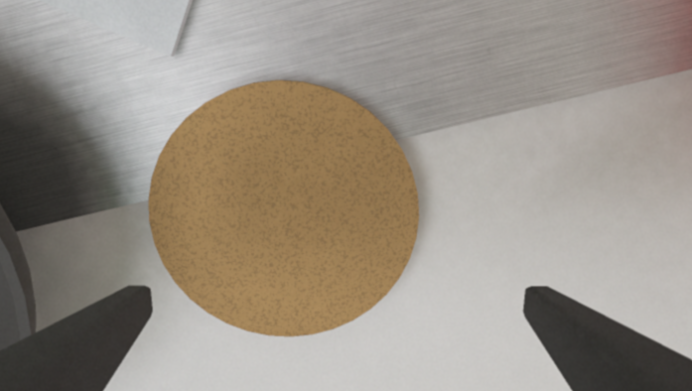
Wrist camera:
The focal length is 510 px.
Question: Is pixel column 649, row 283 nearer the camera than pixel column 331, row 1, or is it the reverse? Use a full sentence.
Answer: In the comparison between pixel column 649, row 283 and pixel column 331, row 1, the closer to the camera is pixel column 331, row 1.

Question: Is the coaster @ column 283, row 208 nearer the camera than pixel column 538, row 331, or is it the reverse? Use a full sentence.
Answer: In the comparison between the coaster @ column 283, row 208 and pixel column 538, row 331, the closer to the camera is pixel column 538, row 331.

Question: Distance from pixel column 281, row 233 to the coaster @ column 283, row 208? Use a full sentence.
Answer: The distance separating the coaster @ column 283, row 208 and pixel column 281, row 233 is roughly 0.9cm.

